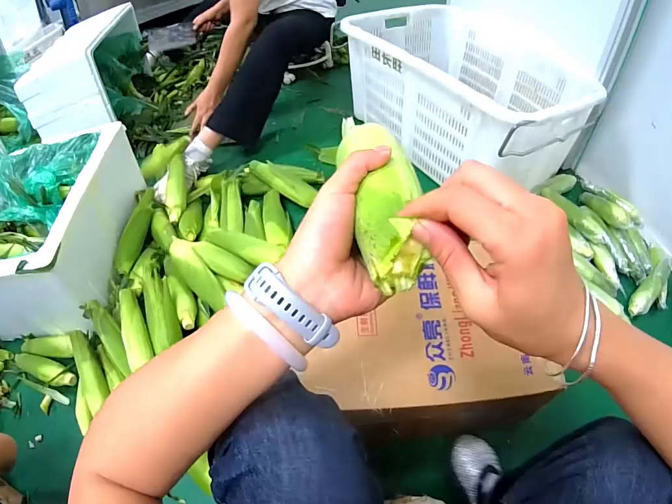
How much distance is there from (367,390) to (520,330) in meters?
0.39

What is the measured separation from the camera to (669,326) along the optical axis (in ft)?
2.73

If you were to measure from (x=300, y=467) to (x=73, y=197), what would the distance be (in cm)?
74.3

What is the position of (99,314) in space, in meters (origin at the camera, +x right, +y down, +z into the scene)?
(-0.484, 0.111, 0.704)

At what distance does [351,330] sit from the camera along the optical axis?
0.59 meters

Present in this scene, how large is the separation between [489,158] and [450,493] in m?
0.68

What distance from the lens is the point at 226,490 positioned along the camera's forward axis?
0.811ft

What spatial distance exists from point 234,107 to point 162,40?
22.99 inches

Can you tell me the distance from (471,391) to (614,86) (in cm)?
98.5

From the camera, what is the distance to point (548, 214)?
172 mm

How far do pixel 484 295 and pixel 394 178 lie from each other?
0.326 ft

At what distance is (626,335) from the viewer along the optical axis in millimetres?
200

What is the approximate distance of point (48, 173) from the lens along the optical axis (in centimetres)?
71.5

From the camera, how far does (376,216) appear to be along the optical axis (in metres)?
0.23

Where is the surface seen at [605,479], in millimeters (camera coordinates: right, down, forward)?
(188, 153, 196)

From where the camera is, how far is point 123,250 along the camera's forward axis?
835 mm

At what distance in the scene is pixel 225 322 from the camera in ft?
0.76

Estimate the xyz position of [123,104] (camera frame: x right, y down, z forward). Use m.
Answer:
(-0.769, -0.554, 1.227)
